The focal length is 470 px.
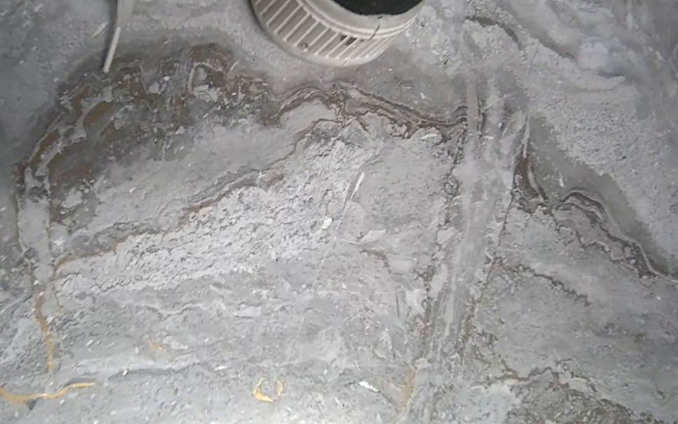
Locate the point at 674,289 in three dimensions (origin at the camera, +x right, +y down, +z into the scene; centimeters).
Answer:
(20.0, 4.4, 34.6)

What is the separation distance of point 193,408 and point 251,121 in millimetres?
124

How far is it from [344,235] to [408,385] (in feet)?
0.263

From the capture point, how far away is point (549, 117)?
29.7cm

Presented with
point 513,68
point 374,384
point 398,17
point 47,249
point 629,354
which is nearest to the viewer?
point 47,249

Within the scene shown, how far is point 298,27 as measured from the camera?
19.2cm

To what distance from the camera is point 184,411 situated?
0.199 metres

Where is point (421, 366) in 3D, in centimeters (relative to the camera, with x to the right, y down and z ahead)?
(3.9, 7.4, 25.7)

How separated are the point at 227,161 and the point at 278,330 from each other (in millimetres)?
77

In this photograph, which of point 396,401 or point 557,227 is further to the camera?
point 557,227

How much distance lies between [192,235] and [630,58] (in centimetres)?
28.4

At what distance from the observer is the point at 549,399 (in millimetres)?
298

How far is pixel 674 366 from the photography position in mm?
347

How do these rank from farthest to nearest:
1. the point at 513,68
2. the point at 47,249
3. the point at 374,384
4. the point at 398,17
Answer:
the point at 513,68, the point at 374,384, the point at 398,17, the point at 47,249

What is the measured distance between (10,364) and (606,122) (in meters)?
0.338

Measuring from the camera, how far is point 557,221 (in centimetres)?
30.0

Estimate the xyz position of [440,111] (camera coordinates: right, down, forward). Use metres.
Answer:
(0.049, -0.050, 0.262)

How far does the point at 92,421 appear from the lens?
0.180 metres

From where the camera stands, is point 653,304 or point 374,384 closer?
point 374,384

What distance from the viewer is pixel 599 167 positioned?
31.5cm

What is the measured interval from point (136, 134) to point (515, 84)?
0.682 feet

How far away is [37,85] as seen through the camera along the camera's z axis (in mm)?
168

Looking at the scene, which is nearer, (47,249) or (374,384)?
(47,249)
